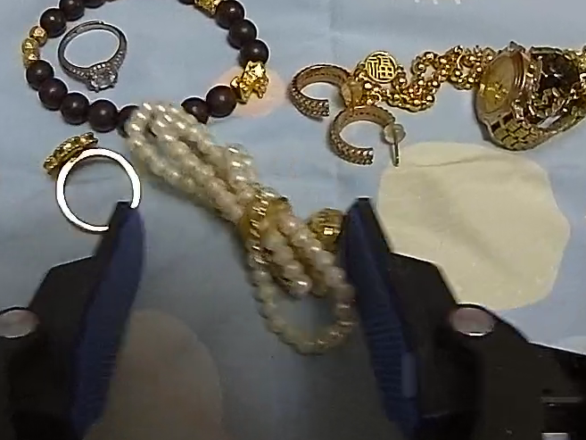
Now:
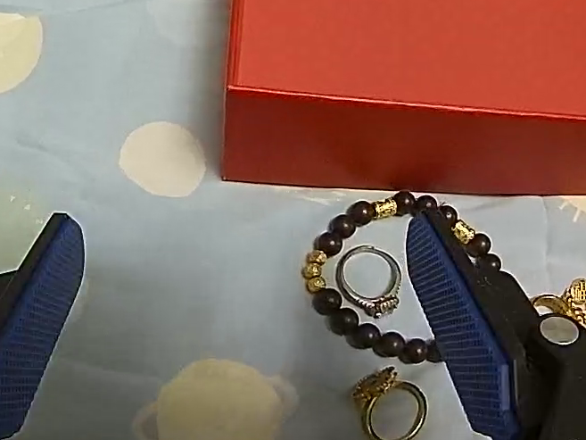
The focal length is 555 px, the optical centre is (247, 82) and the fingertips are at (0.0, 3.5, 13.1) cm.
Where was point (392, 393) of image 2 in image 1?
[92, 166]
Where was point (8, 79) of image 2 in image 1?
out of view
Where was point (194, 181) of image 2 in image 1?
out of view
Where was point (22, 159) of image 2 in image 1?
out of view
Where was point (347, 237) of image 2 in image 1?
[75, 19]
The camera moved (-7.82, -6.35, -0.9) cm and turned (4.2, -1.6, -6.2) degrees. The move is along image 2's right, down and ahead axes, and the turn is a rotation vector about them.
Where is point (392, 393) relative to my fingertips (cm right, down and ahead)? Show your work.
Same point in image 1: (92, 166)
Lens distortion: too large to triangulate
Depth ≈ 14.1 cm
Right of the camera ≈ 4.3 cm
Down from the camera ≈ 9.2 cm
From the fingertips = (right, down, depth) - fingertips = (4.3, 9.2, 14.1) - (0.0, 3.5, 13.1) = (4.3, 5.7, 1.0) cm
Is that point where the fingertips would close? no
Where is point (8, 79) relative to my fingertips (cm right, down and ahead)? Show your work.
Same point in image 1: out of view, so can't triangulate
Depth ≈ 20.0 cm
Right of the camera ≈ -9.2 cm
Down from the camera ≈ -0.1 cm
From the fingertips = (right, down, depth) - fingertips = (-9.2, -0.1, 20.0) - (0.0, 3.5, 13.1) = (-9.2, -3.6, 6.9) cm
Is that point where the fingertips would close? no
